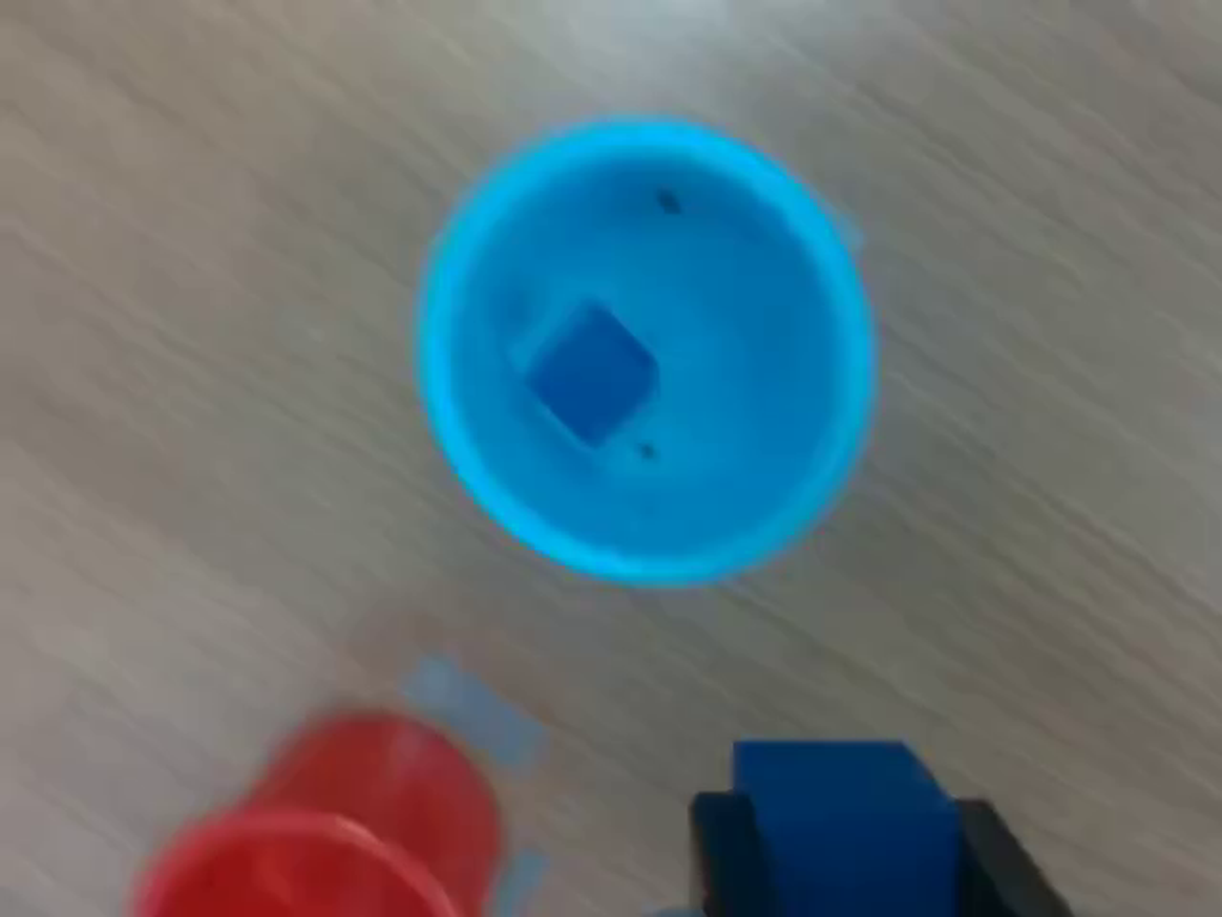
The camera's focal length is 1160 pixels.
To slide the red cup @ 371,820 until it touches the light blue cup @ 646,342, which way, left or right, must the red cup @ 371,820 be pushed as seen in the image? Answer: right
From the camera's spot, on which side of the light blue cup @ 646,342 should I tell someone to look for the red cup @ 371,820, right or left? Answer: left
